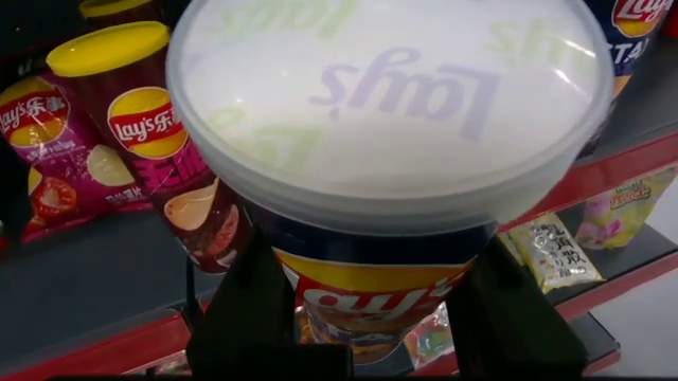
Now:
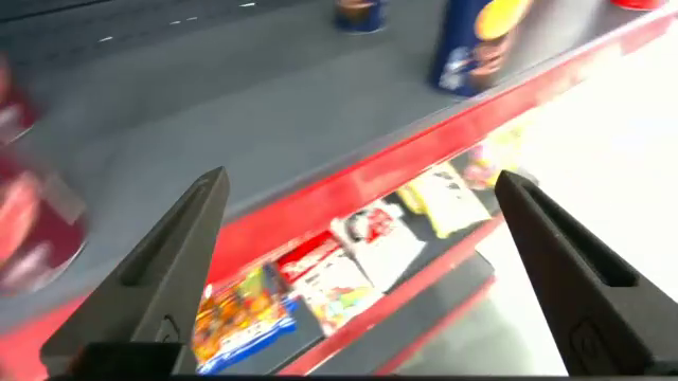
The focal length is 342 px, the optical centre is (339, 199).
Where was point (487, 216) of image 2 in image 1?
[601, 279]
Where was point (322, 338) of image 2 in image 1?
[410, 369]
